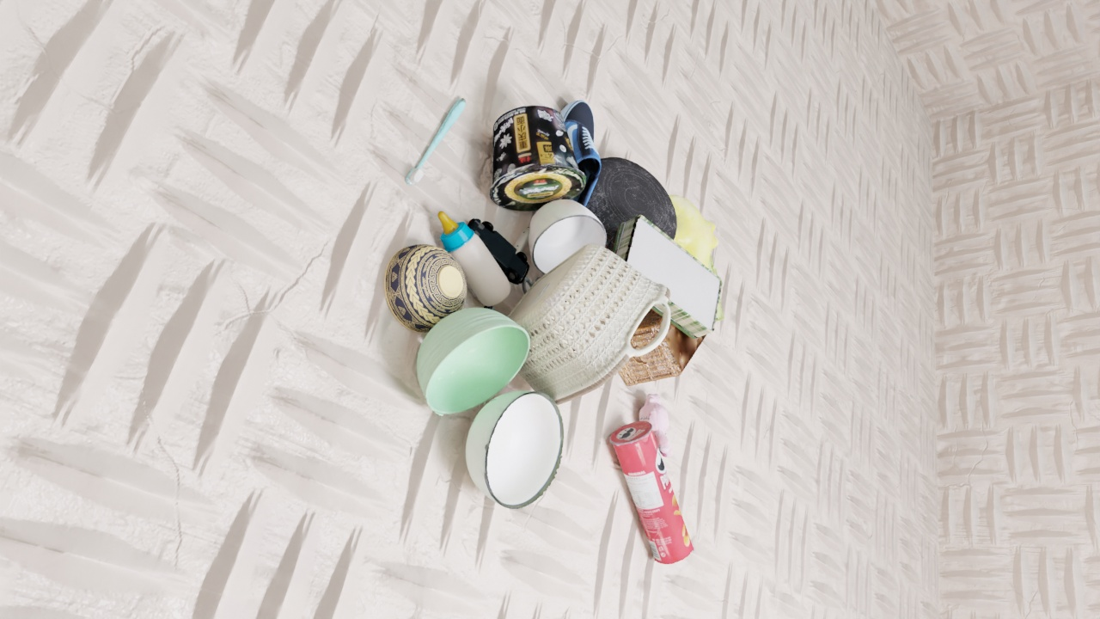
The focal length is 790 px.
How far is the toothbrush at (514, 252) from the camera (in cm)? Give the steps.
Edges: (483, 223), (526, 291)
True size parallel to the image plane ≈ 11.6 cm
Size in pixels = sqrt((526 - 483)^2 + (291 - 223)^2) = 80 px
Depth = focal length * true size / size in pixels = 790 * 11.6 / 80 = 114.5 cm
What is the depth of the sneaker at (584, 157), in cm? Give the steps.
Edges: (569, 103), (587, 205)
True size parallel to the image plane ≈ 16.4 cm
Size in pixels = sqrt((587 - 569)^2 + (205 - 103)^2) = 104 px
Depth = focal length * true size / size in pixels = 790 * 16.4 / 104 = 124.6 cm
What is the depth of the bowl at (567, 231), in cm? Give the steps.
Edges: (531, 258), (603, 225)
True size parallel to the image plane ≈ 11.5 cm
Size in pixels = sqrt((603 - 531)^2 + (258 - 225)^2) = 79 px
Depth = focal length * true size / size in pixels = 790 * 11.5 / 79 = 115.0 cm
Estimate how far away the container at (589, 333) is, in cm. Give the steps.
Edges: (525, 380), (661, 285)
True size parallel to the image plane ≈ 22.4 cm
Size in pixels = sqrt((661 - 525)^2 + (380 - 285)^2) = 166 px
Depth = focal length * true size / size in pixels = 790 * 22.4 / 166 = 106.6 cm
